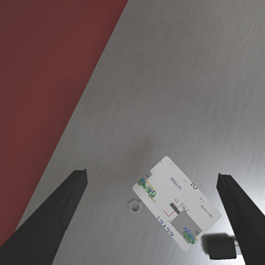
* **the plug at (223,249) left/right of gripper:** Right
* **jaw alignment to the card at (177,203):** 2 centimeters to the right, then 9 centimeters down
* **the card at (177,203) forward distance from tips along the gripper's axis:** 8 centimeters
* **Up/down (gripper camera) from the gripper axis to the nut at (132,210):** Down
